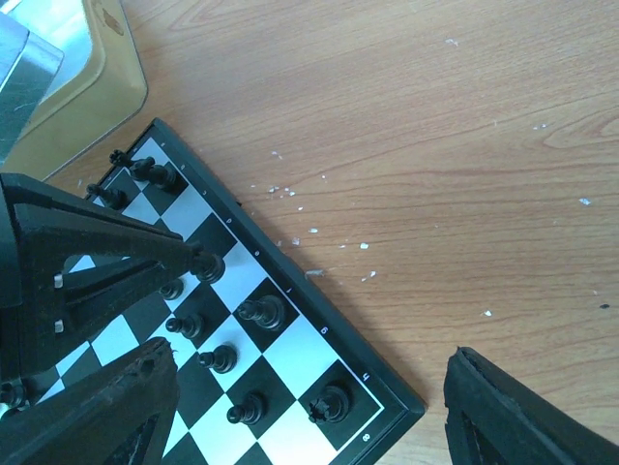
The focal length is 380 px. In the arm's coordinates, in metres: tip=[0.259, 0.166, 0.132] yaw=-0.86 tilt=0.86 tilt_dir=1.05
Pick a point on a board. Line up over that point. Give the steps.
Board: at (316, 351)
Spot straight below the gripper: (397, 355)
Error right in the image ≈ -0.040 m
Error up in the image ≈ 0.003 m
Image right, in the arm's axes = (cos(yaw), sin(yaw)) = (cos(-0.86), sin(-0.86)) = (0.652, -0.758)
Image up, in the arm's axes = (-sin(yaw), cos(yaw)) = (0.758, 0.652)
Move = error right × image right + error up × image up = -0.040 × (0.652, -0.758) + 0.003 × (0.758, 0.652) = (-0.024, 0.032) m
Target = tip + move = (0.259, 0.166) + (-0.024, 0.032) = (0.235, 0.198) m
Length of the move = √((-0.024)² + 0.032²) = 0.040 m
Lined up before moving (within 0.02 m)? 0.040 ≥ 0.02, so no
